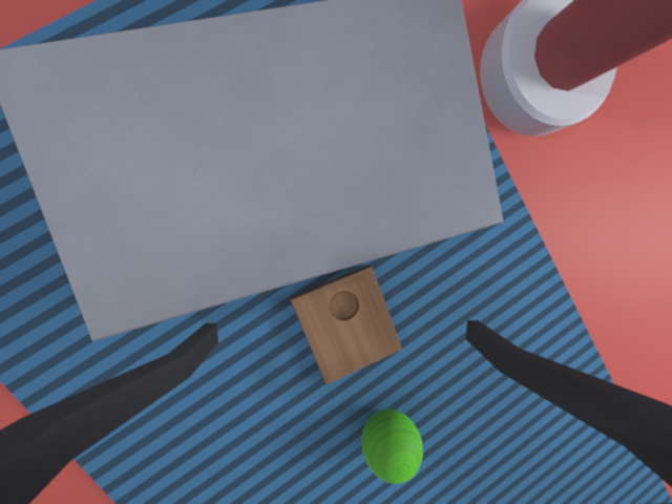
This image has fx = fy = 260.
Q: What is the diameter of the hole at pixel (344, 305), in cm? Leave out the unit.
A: 2.0
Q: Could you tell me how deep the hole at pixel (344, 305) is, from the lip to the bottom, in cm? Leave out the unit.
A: 0.6
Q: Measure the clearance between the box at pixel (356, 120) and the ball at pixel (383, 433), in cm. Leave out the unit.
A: 11.2
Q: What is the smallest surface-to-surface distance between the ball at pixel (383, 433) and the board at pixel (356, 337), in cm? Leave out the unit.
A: 3.2
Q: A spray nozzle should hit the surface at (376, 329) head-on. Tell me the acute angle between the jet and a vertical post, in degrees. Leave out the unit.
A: 0
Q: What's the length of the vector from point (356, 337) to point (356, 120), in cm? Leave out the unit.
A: 13.2
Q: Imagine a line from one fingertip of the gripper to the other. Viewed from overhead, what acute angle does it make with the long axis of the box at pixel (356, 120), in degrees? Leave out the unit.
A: 15
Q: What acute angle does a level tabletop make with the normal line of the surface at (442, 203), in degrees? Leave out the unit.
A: 90
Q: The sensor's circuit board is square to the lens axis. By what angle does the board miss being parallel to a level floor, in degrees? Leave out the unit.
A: 10
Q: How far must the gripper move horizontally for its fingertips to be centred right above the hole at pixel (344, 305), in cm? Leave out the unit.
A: 1.2
